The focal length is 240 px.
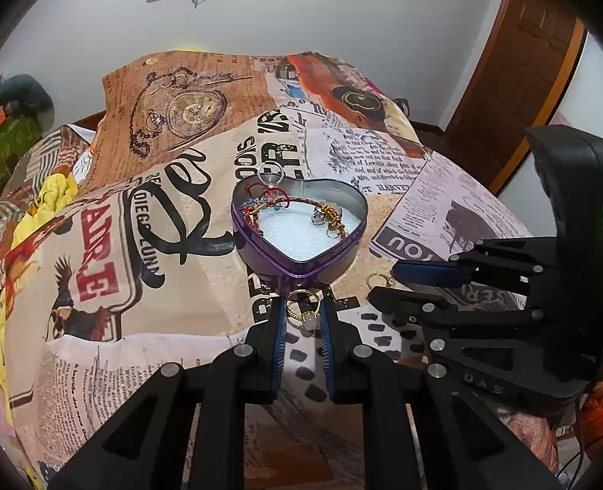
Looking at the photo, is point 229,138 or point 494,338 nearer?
point 494,338

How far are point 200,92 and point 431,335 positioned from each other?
0.560 metres

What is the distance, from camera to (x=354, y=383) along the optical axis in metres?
0.068

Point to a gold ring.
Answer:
[304, 311]

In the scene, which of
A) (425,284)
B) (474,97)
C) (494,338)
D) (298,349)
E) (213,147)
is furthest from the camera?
(474,97)

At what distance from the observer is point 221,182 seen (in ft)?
0.724

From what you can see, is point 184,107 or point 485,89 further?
point 485,89

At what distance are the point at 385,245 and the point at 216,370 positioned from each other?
17.1 centimetres

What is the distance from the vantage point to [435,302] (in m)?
0.118

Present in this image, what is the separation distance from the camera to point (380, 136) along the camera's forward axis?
1.032 ft

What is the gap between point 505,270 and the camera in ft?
0.362

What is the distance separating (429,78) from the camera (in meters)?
1.363

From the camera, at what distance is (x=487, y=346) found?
7.5 centimetres

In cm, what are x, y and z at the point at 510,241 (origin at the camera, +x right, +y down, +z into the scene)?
(15.2, -0.2, 12.8)

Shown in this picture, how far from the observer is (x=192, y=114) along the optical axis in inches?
15.84

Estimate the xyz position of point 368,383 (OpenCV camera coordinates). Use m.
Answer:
(0.021, 0.044, 0.066)

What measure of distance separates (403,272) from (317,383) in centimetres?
10.0

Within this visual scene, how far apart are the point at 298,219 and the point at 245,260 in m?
0.047
